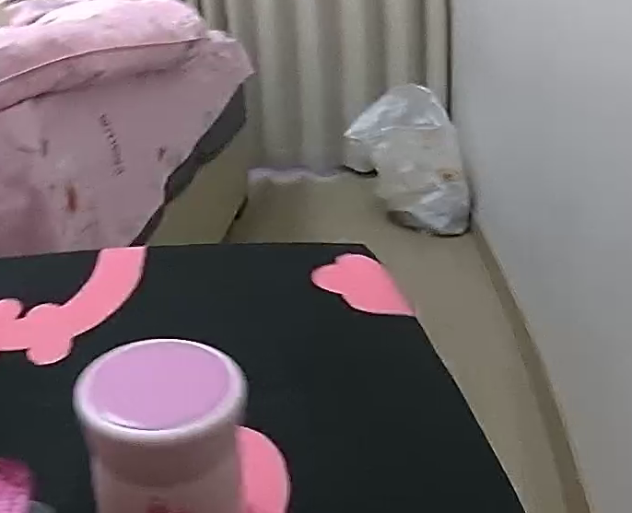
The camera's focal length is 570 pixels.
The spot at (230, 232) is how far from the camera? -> 1.70 m.
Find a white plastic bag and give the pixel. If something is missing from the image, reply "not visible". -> (415, 156)
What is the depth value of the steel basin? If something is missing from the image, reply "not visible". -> not visible
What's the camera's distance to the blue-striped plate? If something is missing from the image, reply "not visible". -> not visible
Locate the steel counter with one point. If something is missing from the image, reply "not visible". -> not visible
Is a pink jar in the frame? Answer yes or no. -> Yes.
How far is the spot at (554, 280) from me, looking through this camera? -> 1.05 m.
